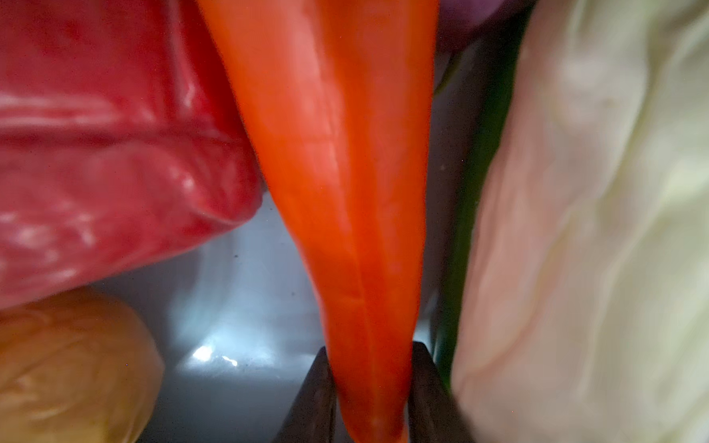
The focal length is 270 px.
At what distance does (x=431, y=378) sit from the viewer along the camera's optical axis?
0.250 ft

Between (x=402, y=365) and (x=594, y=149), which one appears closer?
(x=594, y=149)

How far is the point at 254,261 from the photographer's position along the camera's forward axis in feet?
0.320

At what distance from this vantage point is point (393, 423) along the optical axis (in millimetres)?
83

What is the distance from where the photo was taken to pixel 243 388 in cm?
10.7

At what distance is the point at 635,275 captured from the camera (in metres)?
0.047

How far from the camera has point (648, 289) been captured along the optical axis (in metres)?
0.046

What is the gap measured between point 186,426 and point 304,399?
71 millimetres

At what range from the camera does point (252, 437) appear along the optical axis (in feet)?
0.366

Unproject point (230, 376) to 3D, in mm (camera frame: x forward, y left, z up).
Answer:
(106, 46, -54)

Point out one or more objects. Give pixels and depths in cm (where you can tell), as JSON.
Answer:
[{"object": "long orange pepper", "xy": [333, 147]}, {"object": "pale leafy cabbage", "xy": [603, 229], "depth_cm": 4.8}, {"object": "shiny red pepper", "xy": [84, 147]}]

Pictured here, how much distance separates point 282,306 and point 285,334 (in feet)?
0.036

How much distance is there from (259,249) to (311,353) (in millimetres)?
43

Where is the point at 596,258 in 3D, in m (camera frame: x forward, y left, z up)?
(0.049, -0.046, -0.007)

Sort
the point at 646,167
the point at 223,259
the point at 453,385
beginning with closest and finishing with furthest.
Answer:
the point at 646,167, the point at 453,385, the point at 223,259

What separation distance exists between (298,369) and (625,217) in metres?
0.107

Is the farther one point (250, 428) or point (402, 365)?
point (250, 428)

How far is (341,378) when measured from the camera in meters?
0.077
